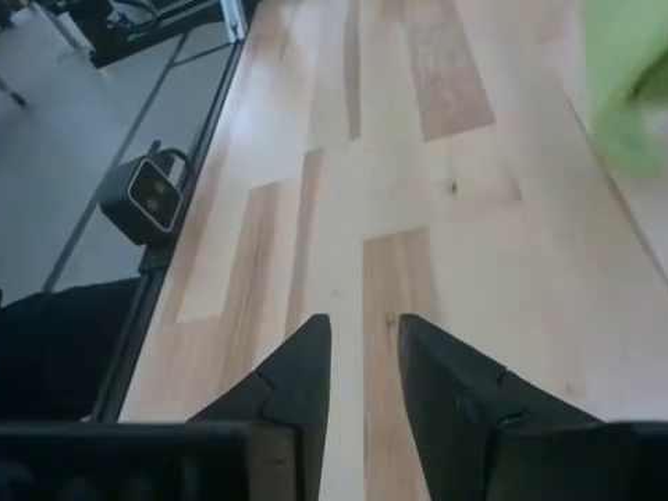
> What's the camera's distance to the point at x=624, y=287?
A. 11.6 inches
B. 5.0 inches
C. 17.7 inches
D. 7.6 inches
D
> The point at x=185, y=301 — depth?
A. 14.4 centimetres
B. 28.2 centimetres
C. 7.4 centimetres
B
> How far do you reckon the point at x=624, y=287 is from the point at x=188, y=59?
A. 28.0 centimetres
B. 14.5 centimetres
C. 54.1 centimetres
C
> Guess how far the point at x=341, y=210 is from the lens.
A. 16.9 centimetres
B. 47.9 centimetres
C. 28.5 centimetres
C
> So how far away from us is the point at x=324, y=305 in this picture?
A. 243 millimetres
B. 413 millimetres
A
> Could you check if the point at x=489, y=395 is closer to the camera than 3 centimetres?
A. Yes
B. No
B
